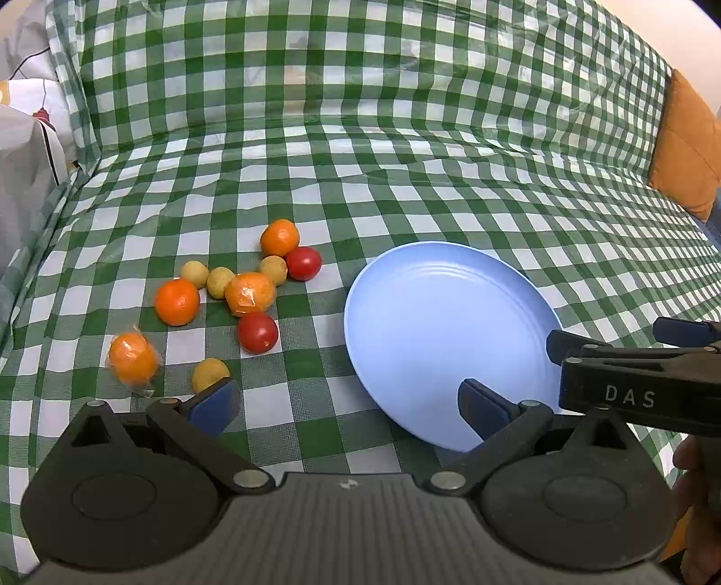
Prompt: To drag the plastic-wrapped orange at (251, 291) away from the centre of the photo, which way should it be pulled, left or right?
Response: Left.

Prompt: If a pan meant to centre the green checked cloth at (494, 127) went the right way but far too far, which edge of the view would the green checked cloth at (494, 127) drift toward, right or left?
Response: Left.

